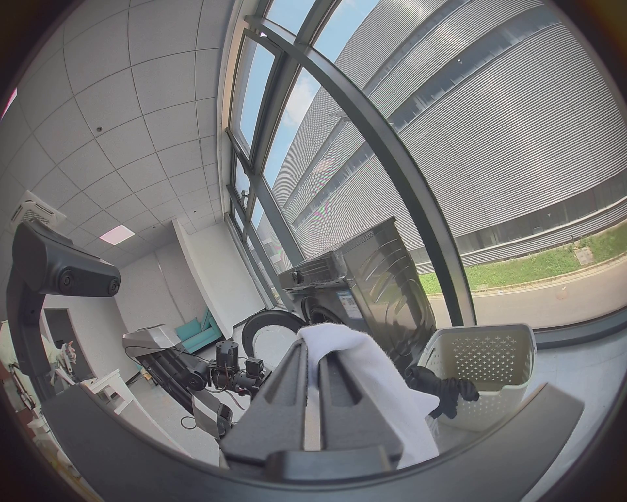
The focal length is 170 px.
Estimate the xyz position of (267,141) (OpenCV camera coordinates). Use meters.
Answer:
(-0.417, -0.979, 1.351)

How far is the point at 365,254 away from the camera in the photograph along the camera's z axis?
54.7 centimetres

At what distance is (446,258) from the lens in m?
0.574

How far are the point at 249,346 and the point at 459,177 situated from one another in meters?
1.386

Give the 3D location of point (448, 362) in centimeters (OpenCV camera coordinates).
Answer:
(58.3, 48.7, 52.9)

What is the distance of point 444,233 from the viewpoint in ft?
1.950

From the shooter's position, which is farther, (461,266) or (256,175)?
(256,175)

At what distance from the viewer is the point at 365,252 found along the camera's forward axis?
550 mm

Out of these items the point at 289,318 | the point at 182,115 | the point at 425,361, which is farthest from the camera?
the point at 182,115

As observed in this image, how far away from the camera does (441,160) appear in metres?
0.525

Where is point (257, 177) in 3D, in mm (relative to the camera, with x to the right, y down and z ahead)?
(-655, -836, 1823)

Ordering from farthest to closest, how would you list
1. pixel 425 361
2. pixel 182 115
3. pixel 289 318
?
1. pixel 182 115
2. pixel 289 318
3. pixel 425 361

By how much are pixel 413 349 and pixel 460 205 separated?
0.625 meters

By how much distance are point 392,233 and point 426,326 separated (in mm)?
468

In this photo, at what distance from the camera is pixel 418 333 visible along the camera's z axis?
0.625 meters

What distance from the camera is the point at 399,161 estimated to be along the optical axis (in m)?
0.580

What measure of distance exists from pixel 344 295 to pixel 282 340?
2.013 ft

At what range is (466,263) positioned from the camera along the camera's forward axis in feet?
1.942

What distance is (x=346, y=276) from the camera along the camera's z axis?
508mm

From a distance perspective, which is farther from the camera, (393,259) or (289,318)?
(289,318)

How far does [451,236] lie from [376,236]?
0.371 meters

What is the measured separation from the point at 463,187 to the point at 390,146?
33.1 centimetres

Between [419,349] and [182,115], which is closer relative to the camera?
[419,349]
